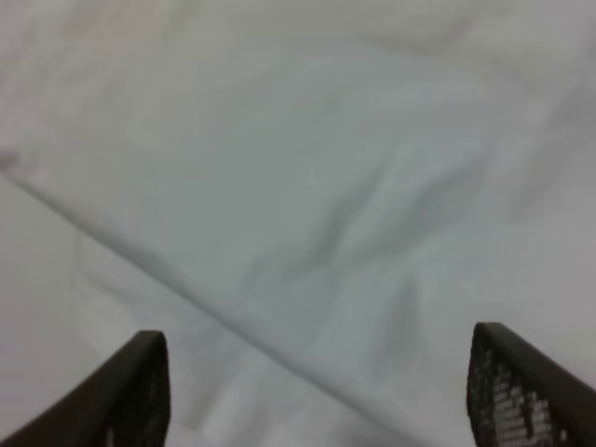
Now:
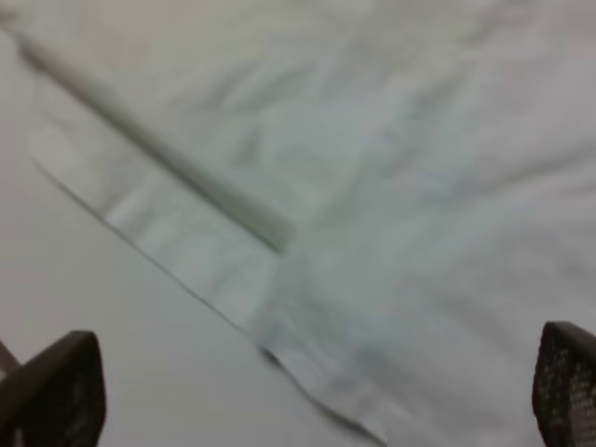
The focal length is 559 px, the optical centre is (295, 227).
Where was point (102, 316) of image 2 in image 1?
out of view
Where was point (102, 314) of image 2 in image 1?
out of view
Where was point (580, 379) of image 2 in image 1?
on the gripper
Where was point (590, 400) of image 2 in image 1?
on the gripper
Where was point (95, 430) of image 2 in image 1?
on the gripper
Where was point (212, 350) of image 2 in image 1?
out of view
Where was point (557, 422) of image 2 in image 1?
on the gripper
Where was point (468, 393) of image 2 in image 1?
out of view
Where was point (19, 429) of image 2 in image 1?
on the gripper
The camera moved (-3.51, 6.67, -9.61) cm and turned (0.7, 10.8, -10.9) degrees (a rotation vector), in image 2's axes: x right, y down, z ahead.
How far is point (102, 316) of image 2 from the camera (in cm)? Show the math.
In image 1: out of view, so can't triangulate
Depth ≈ 30.5 cm
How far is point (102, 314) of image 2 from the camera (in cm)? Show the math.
In image 1: out of view, so can't triangulate
Depth ≈ 30.5 cm
